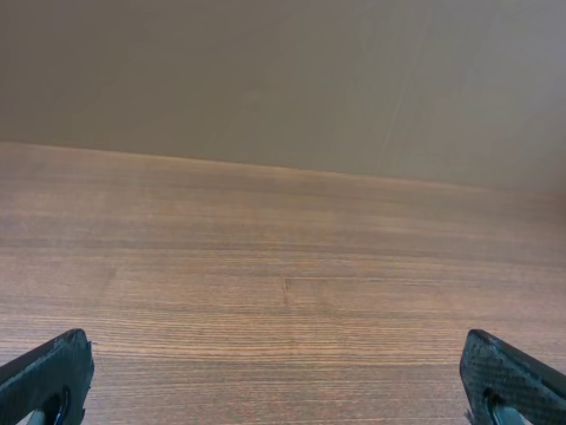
1. distance point (34,353) and point (449,259)
Report lengths in centimetres. Tell me briefly.
approx 46.6 cm
2. What depth would a depth sensor at the camera report for point (248,100)? Report lengths in centimetres. Tell me briefly.
The depth is 57.3 cm.
3. Determine whether point (449,259) is positioned farther from the camera than point (61,255). Answer yes or no.
Yes
4. How much farther from the viewer is point (249,387) than point (34,353)? Report lengths in centimetres. Tell me briefly.
20.1 cm.
5. I need to know which is nearer the camera, point (467,99) or point (353,377). Tell me briefly.
Point (353,377) is nearer.
6. need distance point (353,377) to point (467,99)
Report lengths in centimetres. Tell me briefly.
They're about 49.4 cm apart.
